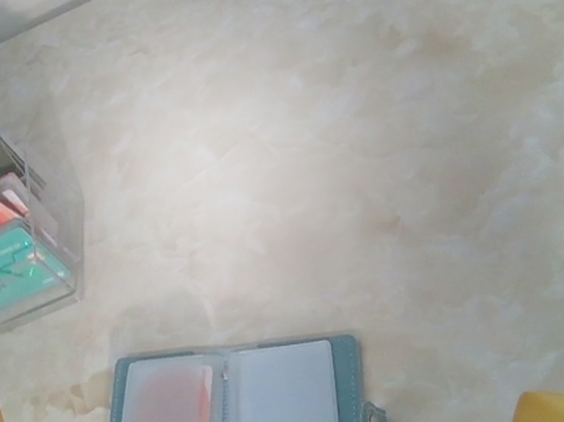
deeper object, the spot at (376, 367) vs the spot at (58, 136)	spot at (58, 136)
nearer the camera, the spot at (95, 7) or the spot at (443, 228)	spot at (443, 228)
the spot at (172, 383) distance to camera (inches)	12
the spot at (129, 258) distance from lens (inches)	15
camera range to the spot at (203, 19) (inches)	18
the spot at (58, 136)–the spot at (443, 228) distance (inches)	14
